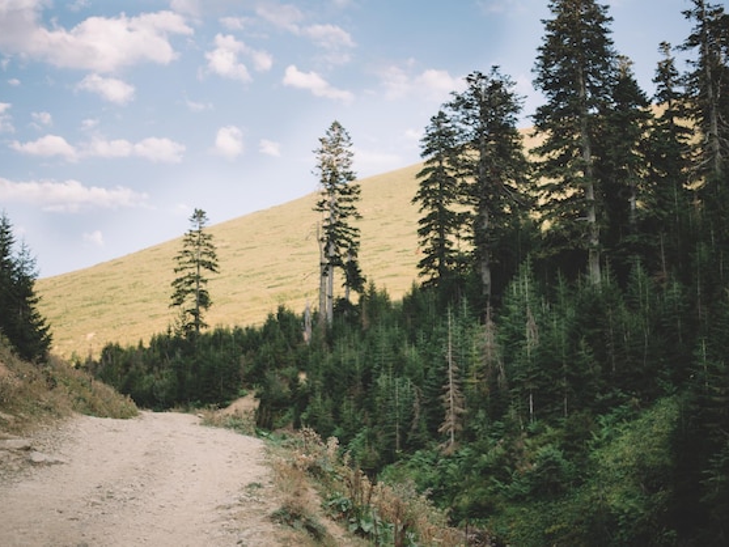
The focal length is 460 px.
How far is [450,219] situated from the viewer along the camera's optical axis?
30.8m

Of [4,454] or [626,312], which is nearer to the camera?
[4,454]

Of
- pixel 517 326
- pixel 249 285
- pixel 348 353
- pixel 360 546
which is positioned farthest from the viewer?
pixel 249 285

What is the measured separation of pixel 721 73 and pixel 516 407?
23461mm

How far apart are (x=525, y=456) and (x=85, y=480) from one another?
39.3 ft

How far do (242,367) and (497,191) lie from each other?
22.2 m

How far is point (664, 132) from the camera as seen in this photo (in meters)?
30.1

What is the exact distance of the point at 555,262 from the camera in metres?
26.7

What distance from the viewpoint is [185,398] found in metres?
33.7

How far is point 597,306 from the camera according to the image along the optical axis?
17017 millimetres

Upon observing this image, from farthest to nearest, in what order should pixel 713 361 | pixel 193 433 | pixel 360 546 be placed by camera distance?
pixel 193 433
pixel 713 361
pixel 360 546

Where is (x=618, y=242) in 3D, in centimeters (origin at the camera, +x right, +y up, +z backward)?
(1279, 154, -2336)

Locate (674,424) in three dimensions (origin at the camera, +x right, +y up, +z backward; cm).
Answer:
(684, -334, -1026)

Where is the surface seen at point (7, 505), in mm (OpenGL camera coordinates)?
(-4996, -3249, -6295)

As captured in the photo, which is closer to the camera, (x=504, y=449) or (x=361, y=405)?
(x=504, y=449)

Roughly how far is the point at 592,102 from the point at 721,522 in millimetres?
19773

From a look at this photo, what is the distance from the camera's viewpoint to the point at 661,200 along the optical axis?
24.7 metres

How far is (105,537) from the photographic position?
19.1ft

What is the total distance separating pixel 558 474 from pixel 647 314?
7407mm

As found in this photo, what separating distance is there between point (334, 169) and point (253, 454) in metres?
30.5

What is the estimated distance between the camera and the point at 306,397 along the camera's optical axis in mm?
27710

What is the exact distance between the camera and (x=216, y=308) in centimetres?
6772

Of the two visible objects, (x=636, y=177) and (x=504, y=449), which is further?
(x=636, y=177)
